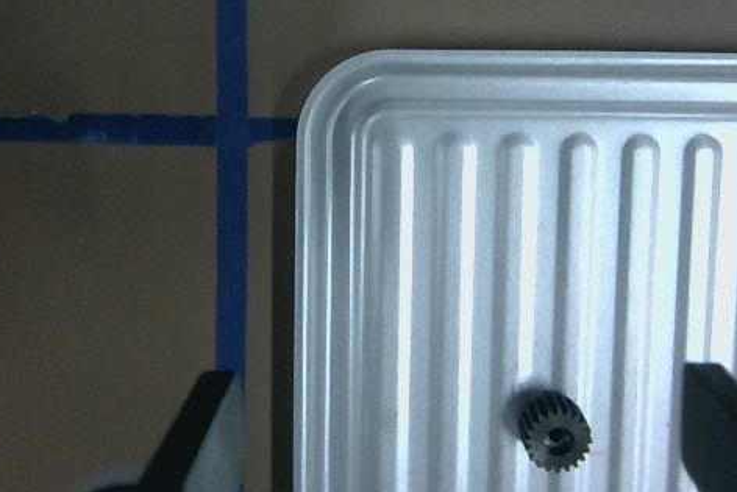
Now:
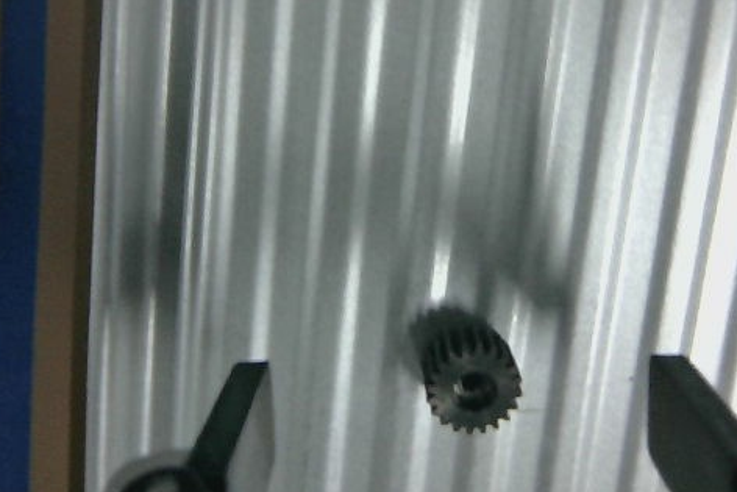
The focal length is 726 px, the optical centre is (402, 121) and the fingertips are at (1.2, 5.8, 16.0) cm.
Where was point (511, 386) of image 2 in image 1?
[584, 436]
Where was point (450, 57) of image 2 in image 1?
[520, 208]
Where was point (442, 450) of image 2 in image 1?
[537, 487]
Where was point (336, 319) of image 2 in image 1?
[455, 397]
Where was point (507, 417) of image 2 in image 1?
[583, 459]
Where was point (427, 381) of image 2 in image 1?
[523, 437]
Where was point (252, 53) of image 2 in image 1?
[387, 217]
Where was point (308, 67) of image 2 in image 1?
[425, 223]
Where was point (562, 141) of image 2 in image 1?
[602, 259]
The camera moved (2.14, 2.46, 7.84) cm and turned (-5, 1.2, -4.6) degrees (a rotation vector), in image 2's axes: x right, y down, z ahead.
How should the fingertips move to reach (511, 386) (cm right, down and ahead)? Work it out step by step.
In image 1: (584, 436)
Lens distortion: small
Corrected for the turn = (584, 436) rotated by (5, -1.2, 4.6) degrees = (540, 374)
Shift in x = 540 - 511 = 29 px
Pixels from centre = 540 - 402 = 138 px
Depth = (focal length · move right - pixels from centre · move ahead) / shift = (726 · 2.14 - 138 · 7.84) / 29 = (1553.64 - 1081.92) / 29 = 471.72 / 29 = 16.3 cm
Right of the camera = (x - centre x) · depth / focal length = (511 - 402) · 16.3 / 726 = 2.4 cm
Down from the camera = (y - centre y) · depth / focal length = (386 - 121) · 16.3 / 726 = 5.9 cm
Offset = (right, down, depth) - fingertips = (2.4, 5.9, 16.3) - (1.2, 5.8, 16.0) = (1.2, 0.1, 0.3) cm
Is that point where the fingertips would close? yes
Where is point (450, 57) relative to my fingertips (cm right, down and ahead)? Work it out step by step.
In image 1: (520, 208)
Lens distortion: small
Corrected for the turn = (520, 208) rotated by (5, -1.2, 4.6) degrees = (499, 153)
Shift in y = 153 - 57 = 96 px
Pixels from centre = 153 - 121 = 32 px
Depth = (focal length · move down - pixels from centre · move ahead) / shift = (726 · 2.46 - 32 · 7.84) / 96 = (1785.96 - 250.88) / 96 = 1535.08 / 96 = 16.0 cm
Right of the camera = (x - centre x) · depth / focal length = (450 - 402) · 16.0 / 726 = 1.1 cm
Down from the camera = (y - centre y) · depth / focal length = (57 - 121) · 16.0 / 726 = -1.4 cm
Offset = (right, down, depth) - fingertips = (1.1, -1.4, 16.0) - (1.2, 5.8, 16.0) = (-0.1, -7.2, 0.0) cm
Is that point where the fingertips would close? no
